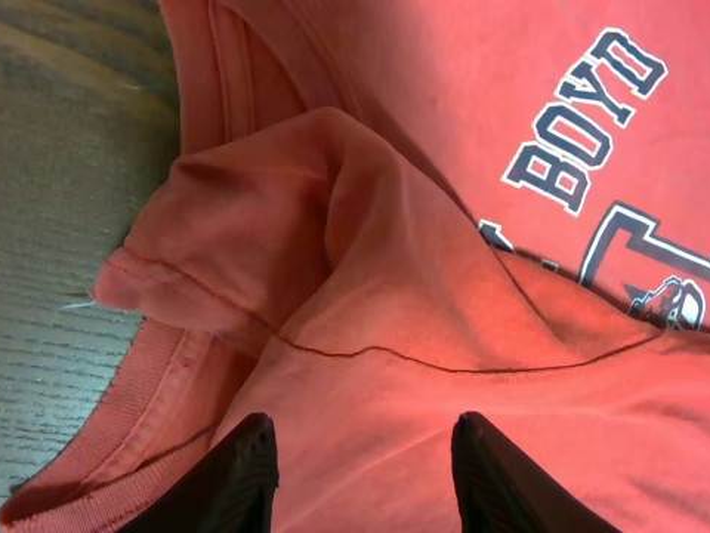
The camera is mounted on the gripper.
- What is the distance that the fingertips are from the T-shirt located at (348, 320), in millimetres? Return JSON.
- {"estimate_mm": 61}
